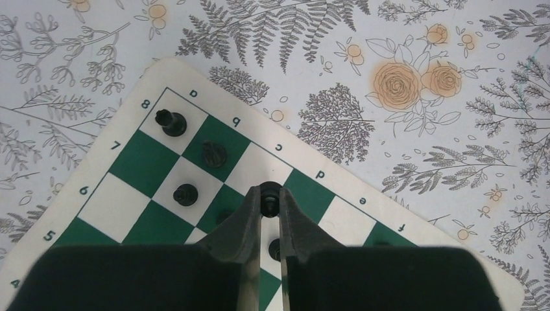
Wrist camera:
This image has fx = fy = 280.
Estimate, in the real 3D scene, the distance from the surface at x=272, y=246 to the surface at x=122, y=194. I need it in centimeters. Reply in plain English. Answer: Straight-line distance, the surface at x=272, y=246 to the surface at x=122, y=194: 11.3 cm.
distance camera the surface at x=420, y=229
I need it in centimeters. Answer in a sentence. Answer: Measured from the camera, the surface at x=420, y=229 is 21.1 cm away.
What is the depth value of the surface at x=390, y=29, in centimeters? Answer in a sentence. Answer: The estimated depth of the surface at x=390, y=29 from the camera is 22.4 cm.
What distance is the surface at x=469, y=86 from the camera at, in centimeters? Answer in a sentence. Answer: The z-distance from the camera to the surface at x=469, y=86 is 22.5 cm.
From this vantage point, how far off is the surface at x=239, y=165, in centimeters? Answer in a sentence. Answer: Looking through the camera, the surface at x=239, y=165 is about 20.4 cm away.
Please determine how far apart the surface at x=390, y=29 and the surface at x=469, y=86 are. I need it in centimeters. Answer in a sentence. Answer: The 3D distance between the surface at x=390, y=29 and the surface at x=469, y=86 comes to 8.0 cm.
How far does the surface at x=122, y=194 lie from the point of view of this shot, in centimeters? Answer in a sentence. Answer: From the lens, the surface at x=122, y=194 is about 19.6 cm away.
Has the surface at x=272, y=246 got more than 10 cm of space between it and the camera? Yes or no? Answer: yes
